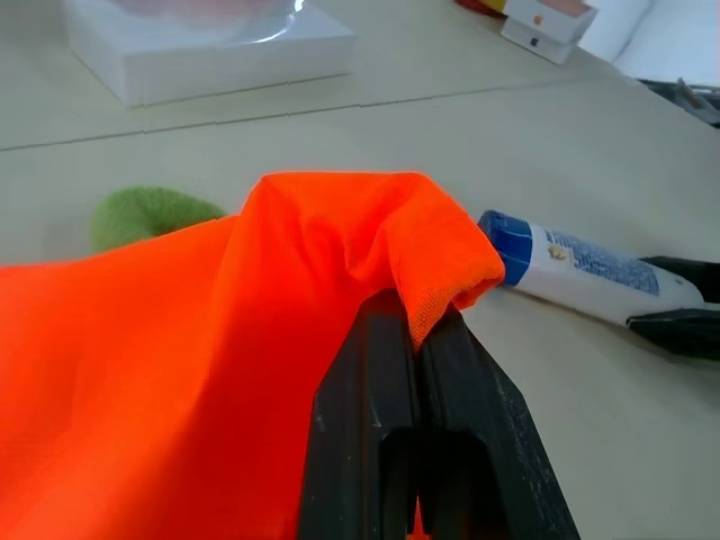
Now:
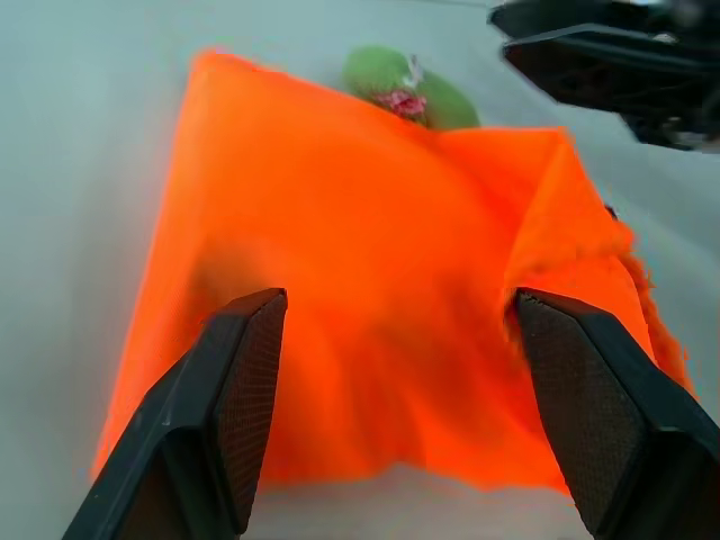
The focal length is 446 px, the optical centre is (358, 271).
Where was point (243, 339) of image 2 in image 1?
on the gripper
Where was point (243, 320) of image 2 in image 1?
on the gripper
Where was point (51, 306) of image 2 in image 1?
out of view
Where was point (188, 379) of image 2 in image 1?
on the gripper
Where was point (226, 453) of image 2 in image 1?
on the gripper
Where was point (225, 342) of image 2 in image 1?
on the gripper
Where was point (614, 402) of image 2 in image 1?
on the gripper
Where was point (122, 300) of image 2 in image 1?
out of view
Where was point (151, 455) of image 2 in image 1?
on the gripper
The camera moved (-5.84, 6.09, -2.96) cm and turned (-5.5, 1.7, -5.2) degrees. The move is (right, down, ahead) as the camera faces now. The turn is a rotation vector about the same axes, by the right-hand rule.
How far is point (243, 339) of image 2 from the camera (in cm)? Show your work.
Match in image 1: it moves with the camera, so can't triangulate
Depth by eye: about 7.4 cm
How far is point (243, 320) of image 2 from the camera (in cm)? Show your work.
Match in image 1: it moves with the camera, so can't triangulate
Depth by eye: about 7.8 cm
